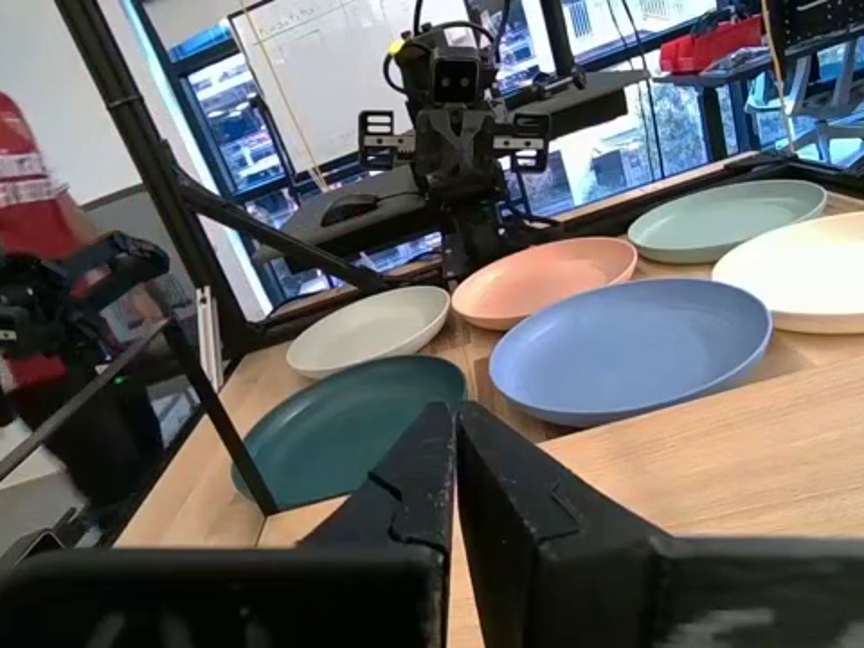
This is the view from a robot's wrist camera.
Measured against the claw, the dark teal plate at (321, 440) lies left.
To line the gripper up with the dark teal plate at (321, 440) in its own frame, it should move 8 centimetres to the left and 21 centimetres down.
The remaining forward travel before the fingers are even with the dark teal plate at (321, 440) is 34 centimetres.
